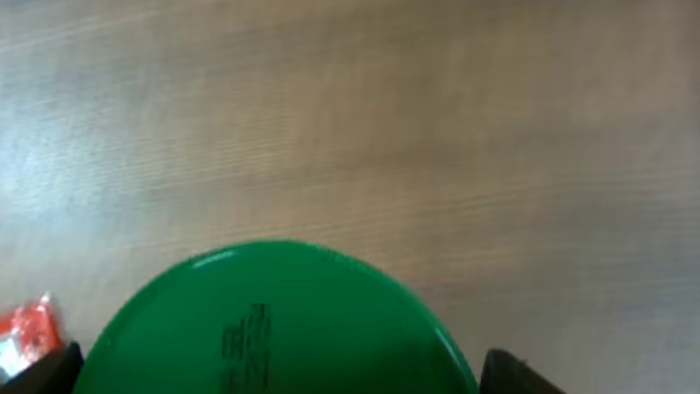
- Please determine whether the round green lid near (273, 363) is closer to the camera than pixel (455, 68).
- Yep
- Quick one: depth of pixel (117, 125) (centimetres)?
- Around 24.3 cm
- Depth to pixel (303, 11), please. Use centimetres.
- Around 23.4 cm
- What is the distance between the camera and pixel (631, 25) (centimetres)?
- Around 23.0 cm
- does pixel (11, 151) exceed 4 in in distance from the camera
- Yep
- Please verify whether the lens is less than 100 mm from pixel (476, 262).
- Nope
